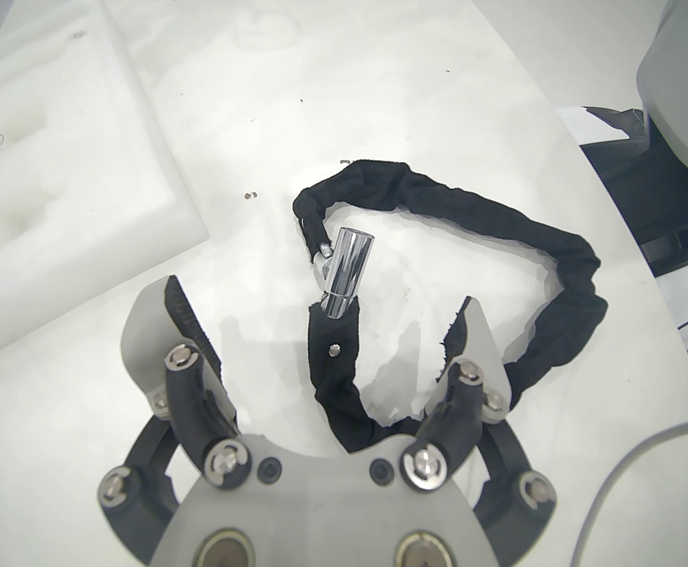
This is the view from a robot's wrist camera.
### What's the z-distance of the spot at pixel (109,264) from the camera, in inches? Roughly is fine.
roughly 6 in

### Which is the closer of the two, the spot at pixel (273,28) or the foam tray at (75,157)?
the foam tray at (75,157)

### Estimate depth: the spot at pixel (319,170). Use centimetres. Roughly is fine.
roughly 21 cm

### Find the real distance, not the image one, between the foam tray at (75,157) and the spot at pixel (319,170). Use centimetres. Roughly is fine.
roughly 17 cm

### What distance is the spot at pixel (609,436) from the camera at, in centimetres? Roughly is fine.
roughly 15 cm

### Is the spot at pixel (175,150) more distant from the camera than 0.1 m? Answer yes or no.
yes

